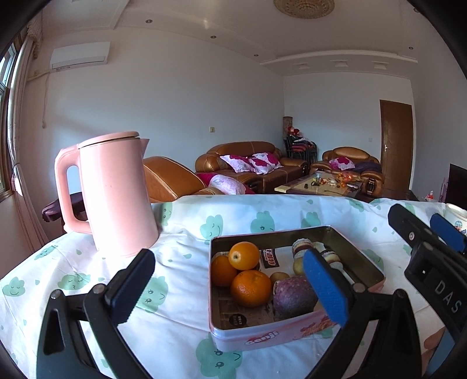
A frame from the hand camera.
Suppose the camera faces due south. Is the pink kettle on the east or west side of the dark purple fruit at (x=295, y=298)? east
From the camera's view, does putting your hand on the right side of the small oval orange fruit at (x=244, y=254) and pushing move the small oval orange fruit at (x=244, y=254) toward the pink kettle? yes
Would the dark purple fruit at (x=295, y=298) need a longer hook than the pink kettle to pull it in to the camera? no
